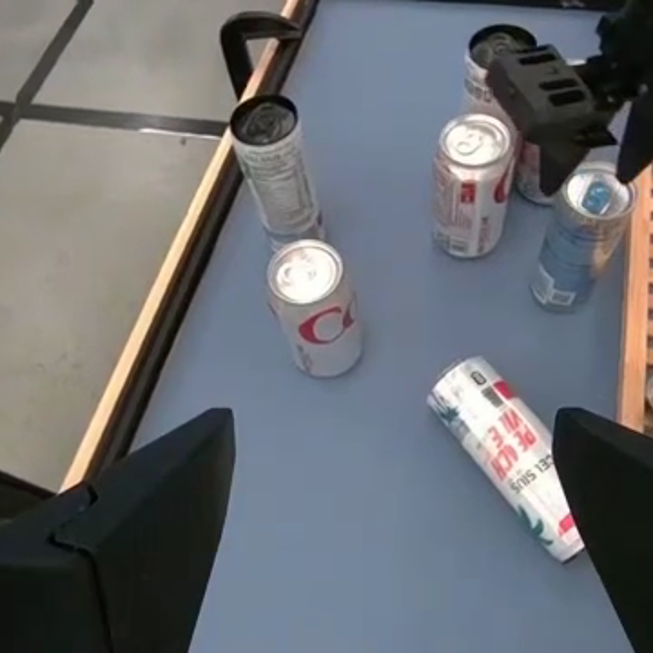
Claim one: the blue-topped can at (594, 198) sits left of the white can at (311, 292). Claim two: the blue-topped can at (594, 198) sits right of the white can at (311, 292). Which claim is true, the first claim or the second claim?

the second claim

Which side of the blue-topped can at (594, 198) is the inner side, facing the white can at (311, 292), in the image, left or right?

left

